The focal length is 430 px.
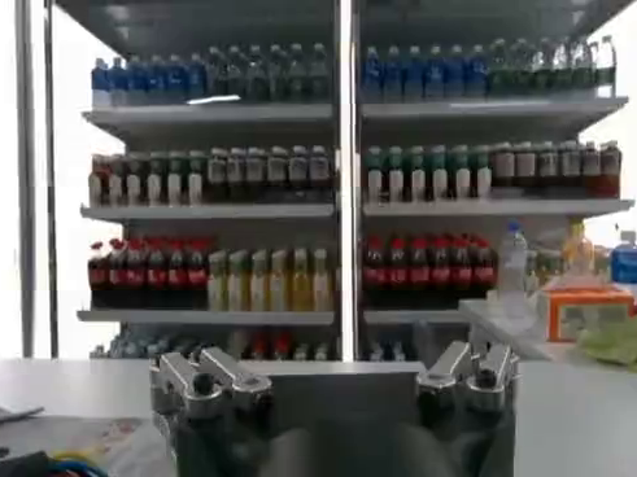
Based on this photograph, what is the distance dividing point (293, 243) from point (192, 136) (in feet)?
1.925

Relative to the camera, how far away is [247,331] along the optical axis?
165.9 cm

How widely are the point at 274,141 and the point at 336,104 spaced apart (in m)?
0.465

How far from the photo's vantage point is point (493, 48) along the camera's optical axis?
1.488 metres

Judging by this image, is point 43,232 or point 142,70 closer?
point 142,70

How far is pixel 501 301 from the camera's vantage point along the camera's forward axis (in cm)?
103.9

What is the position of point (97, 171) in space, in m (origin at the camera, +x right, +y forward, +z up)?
(-0.790, 1.537, 0.238)

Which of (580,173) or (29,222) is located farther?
(29,222)

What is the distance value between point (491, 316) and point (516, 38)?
118.0 cm

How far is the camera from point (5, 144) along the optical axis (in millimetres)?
2208

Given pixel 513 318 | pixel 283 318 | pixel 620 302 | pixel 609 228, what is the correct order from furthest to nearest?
pixel 609 228
pixel 283 318
pixel 513 318
pixel 620 302

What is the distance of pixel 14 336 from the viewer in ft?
7.215

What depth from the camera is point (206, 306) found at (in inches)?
58.45

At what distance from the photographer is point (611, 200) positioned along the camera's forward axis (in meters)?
1.408

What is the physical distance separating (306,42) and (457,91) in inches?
24.34

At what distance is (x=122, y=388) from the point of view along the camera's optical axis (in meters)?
0.574

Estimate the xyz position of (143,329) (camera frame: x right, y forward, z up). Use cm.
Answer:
(-69.2, 168.7, -36.1)

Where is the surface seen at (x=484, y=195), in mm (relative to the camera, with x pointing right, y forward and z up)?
(564, 1457, 147)

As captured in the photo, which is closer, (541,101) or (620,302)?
(620,302)

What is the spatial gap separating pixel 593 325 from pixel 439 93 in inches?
38.40

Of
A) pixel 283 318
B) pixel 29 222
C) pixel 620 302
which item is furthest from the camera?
pixel 29 222

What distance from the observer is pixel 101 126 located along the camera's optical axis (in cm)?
162.9

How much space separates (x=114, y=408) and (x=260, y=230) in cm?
132.6
